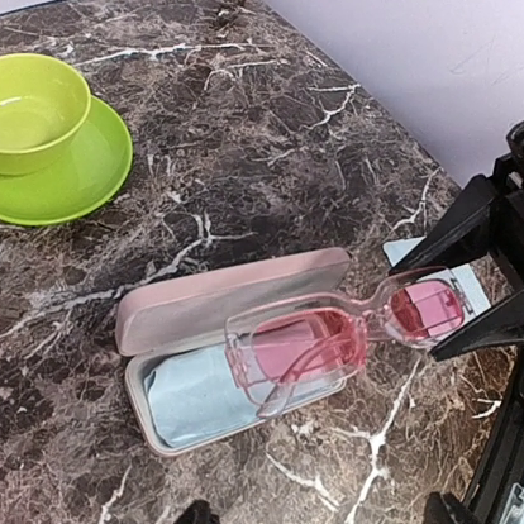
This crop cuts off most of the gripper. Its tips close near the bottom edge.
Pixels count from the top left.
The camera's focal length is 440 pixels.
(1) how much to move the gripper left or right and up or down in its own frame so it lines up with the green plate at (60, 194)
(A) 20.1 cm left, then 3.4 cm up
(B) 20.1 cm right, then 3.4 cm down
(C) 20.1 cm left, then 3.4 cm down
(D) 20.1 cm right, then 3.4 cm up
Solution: (A) 20.1 cm left, then 3.4 cm up
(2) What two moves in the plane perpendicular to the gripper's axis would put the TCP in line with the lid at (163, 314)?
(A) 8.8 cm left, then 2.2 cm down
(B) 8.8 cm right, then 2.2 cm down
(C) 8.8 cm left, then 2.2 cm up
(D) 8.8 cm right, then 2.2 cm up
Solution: (A) 8.8 cm left, then 2.2 cm down
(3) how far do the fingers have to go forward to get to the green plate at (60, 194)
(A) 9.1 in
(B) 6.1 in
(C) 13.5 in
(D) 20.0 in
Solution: (A) 9.1 in
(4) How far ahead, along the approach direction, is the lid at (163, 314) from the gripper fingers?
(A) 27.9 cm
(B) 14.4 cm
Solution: (B) 14.4 cm
